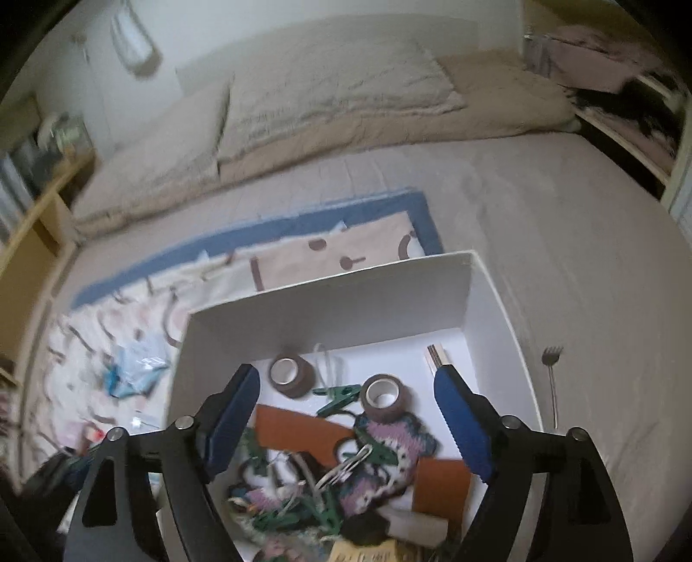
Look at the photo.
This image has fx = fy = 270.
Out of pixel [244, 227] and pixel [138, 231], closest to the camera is pixel [244, 227].
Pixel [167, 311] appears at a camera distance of 37.3 cm.
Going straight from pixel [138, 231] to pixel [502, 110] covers 114.4 cm.
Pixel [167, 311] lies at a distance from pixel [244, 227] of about 21.3 cm.
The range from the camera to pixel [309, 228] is 42.7 cm.
